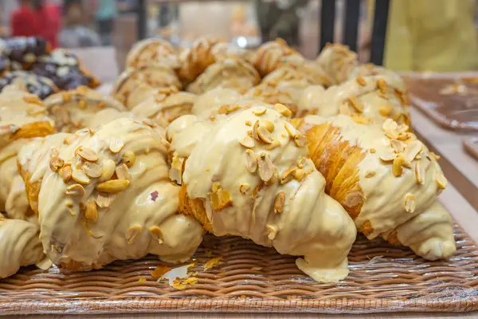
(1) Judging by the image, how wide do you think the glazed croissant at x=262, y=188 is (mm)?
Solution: 73 mm
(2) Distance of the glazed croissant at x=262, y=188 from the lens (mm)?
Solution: 375 mm
